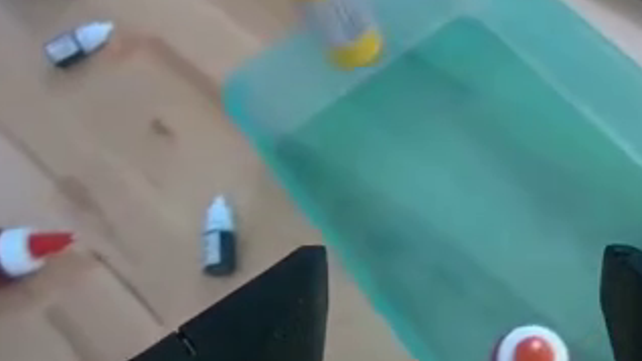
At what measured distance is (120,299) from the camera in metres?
0.415

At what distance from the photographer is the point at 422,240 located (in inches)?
15.11

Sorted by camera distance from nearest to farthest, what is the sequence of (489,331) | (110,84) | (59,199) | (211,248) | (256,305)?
(256,305)
(489,331)
(211,248)
(59,199)
(110,84)

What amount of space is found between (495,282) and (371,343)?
0.077 metres

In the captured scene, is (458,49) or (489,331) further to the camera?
(458,49)

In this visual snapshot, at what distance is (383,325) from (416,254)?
0.045m

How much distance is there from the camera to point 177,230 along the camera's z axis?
0.426 m

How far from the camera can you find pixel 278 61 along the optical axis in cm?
40.1

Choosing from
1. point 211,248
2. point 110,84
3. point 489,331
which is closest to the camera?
point 489,331

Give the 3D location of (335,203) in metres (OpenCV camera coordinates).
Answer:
(0.010, 0.014, 0.409)

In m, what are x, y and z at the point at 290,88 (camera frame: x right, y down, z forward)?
(-0.018, -0.058, 0.422)

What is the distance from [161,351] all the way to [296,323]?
0.018 m

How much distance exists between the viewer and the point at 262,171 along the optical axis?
43.2 cm

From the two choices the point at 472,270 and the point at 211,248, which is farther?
the point at 211,248

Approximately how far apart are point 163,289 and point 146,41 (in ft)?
0.636

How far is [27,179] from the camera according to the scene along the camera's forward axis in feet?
1.547

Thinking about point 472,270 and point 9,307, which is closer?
point 472,270

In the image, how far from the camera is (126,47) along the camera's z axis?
1.661 ft

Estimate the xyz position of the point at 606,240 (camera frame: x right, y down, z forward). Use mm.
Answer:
(162, 34, 356)

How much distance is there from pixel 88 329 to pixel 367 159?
0.194 m

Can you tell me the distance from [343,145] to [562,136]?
0.453ft

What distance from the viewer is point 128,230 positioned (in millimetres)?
435

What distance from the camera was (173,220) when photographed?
43.1 cm
